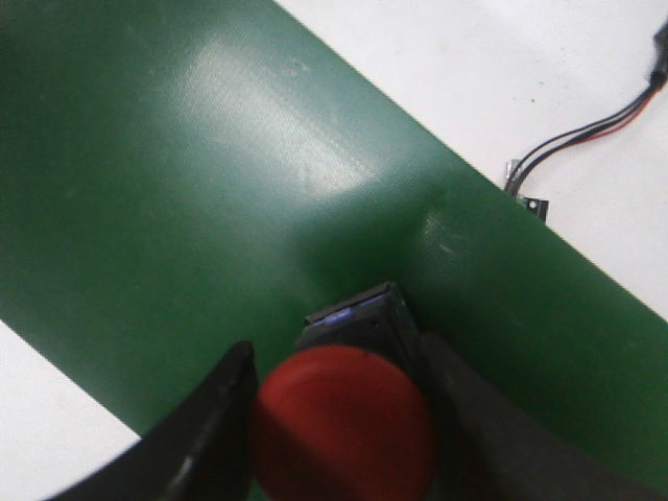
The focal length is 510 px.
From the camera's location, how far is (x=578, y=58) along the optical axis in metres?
0.24

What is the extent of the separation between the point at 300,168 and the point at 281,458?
4.17 inches

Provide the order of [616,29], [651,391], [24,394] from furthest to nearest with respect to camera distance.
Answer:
[24,394] > [616,29] > [651,391]

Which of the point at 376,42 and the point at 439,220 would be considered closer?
the point at 439,220

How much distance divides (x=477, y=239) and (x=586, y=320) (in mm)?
44

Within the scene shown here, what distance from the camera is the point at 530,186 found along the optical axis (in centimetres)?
23.9

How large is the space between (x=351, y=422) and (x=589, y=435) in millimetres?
120

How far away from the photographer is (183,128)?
181 mm

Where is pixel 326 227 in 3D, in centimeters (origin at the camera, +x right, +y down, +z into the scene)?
(-0.2, -0.4, 17.7)

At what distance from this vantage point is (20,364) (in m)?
0.26

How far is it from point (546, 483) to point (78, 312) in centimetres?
16.9

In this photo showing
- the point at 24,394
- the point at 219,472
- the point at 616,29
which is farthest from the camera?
the point at 24,394

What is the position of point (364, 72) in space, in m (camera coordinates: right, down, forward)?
(0.016, -0.078, 0.241)

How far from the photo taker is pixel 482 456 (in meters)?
0.07

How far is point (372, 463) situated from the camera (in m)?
0.09

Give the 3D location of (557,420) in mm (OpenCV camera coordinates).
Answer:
(75, 60, 172)

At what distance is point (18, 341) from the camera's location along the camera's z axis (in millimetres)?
259

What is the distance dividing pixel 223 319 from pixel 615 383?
0.13 m

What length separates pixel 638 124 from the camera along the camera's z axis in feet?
0.78

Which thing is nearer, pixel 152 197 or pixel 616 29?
pixel 152 197

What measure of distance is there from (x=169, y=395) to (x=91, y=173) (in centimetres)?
8.3

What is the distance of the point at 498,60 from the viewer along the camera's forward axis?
238 millimetres
